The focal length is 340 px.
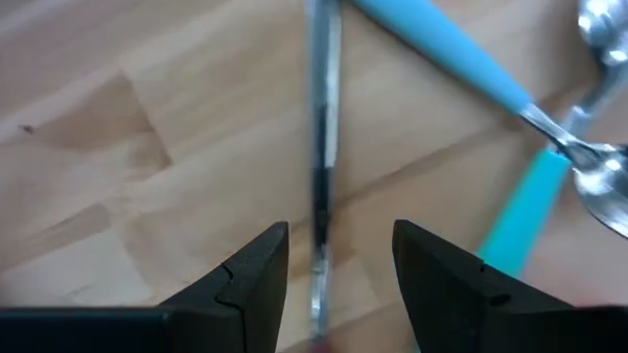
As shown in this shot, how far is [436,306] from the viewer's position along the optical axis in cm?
7.7

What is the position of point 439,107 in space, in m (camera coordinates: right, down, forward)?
(0.046, -0.025, 0.124)

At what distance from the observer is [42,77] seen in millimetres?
124

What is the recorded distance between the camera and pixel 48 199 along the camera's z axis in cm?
13.2

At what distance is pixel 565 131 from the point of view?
118 mm

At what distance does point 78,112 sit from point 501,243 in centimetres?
16.3

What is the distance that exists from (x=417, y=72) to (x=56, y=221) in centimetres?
15.1

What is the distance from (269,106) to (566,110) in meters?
0.11

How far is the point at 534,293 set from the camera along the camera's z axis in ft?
0.20

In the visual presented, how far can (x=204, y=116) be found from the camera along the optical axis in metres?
0.13

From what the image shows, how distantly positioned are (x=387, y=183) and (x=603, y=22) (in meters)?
0.09

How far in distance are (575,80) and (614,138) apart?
27 millimetres

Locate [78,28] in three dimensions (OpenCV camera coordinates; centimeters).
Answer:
(-8.6, -5.4, 12.1)

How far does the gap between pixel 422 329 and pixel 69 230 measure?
0.14 m

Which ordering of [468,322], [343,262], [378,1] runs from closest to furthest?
[468,322] < [378,1] < [343,262]

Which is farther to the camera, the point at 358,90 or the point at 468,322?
the point at 358,90

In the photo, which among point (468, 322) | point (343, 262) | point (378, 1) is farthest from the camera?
point (343, 262)

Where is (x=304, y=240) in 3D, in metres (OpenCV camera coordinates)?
(-0.004, 0.025, 0.133)

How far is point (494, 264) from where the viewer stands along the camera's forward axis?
12.2 centimetres

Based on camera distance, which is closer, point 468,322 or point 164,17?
point 468,322

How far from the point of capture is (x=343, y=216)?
131mm

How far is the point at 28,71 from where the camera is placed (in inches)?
4.88
